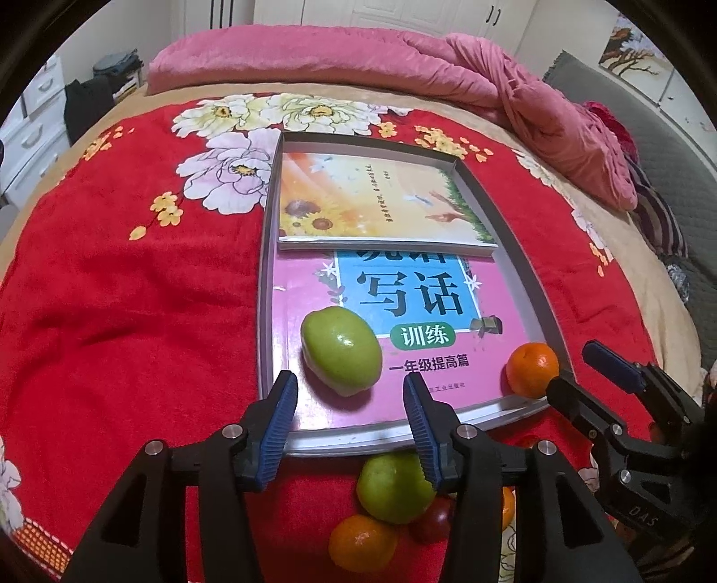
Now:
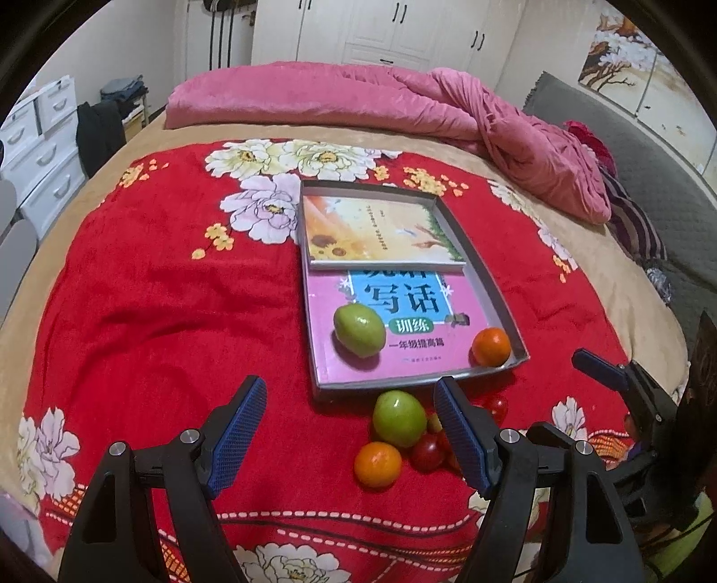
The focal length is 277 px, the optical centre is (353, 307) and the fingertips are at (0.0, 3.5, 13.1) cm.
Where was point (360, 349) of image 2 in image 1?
[339, 378]
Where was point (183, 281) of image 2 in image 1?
[115, 270]
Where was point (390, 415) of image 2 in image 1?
[383, 482]
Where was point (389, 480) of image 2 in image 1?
[377, 565]
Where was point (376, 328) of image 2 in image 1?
[363, 346]
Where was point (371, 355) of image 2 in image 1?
[357, 386]
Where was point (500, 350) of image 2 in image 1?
[545, 376]
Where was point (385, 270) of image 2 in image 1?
[388, 250]
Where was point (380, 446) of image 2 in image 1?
[366, 526]
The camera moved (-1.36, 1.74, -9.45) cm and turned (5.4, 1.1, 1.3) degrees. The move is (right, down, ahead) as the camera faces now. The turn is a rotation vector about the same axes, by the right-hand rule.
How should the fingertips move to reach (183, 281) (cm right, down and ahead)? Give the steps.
Match in image 1: (115, 270)
Lens distortion: too large to triangulate
Estimated depth ≈ 25.0 cm
Right of the camera ≈ -17.7 cm
Down from the camera ≈ -2.7 cm
From the fingertips = (right, down, depth) − fingertips = (-17.7, -2.7, 25.0) − (0.0, 3.5, 13.1) = (-17.7, -6.2, 11.9) cm
Would the fingertips close on that exact spot? no
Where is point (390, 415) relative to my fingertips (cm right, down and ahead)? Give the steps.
Match in image 1: (383, 482)
Lens distortion: too large to triangulate
Estimated depth ≈ 19.5 cm
Right of the camera ≈ 2.8 cm
Down from the camera ≈ 8.1 cm
From the fingertips = (right, down, depth) − fingertips = (2.8, 8.1, 19.5) − (0.0, 3.5, 13.1) = (2.8, 4.6, 6.4) cm
Would the fingertips close on that exact spot? no
